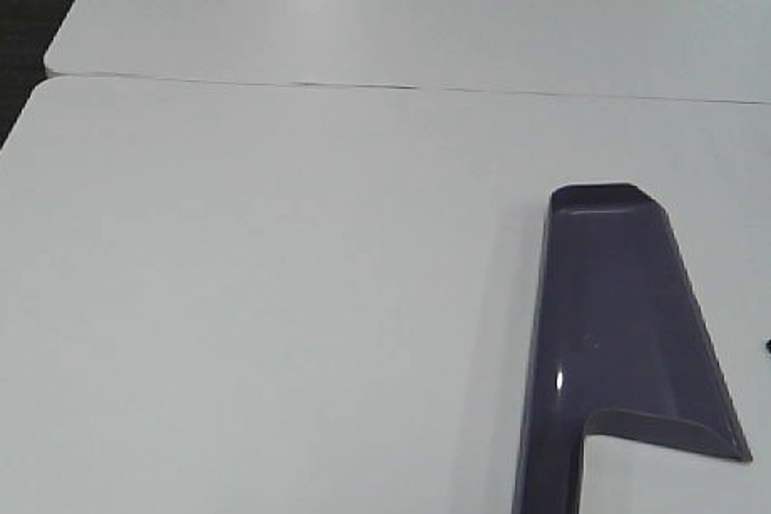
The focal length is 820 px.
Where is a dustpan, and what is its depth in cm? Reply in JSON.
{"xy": [611, 385], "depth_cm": 45.5}
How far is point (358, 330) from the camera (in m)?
0.490
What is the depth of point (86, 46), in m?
0.703
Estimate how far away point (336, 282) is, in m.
0.517
